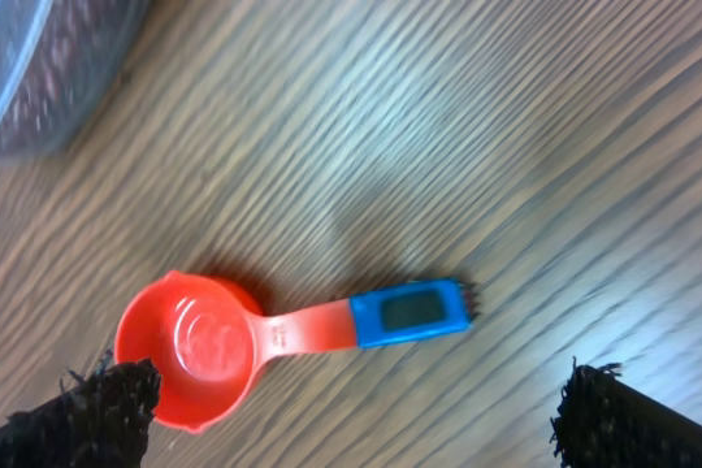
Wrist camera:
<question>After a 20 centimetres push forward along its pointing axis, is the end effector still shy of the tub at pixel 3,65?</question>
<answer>no</answer>
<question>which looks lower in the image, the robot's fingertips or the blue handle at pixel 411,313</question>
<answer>the robot's fingertips</answer>
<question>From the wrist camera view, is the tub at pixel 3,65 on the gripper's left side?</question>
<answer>yes</answer>
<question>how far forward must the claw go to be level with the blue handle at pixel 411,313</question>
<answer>7.4 centimetres</answer>
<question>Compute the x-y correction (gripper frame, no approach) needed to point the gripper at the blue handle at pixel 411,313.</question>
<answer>right 2.0 centimetres, down 3.2 centimetres</answer>
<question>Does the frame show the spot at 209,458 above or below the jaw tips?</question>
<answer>below</answer>
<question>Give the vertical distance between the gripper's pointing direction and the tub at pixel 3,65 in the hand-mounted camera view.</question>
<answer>up 6.4 centimetres</answer>
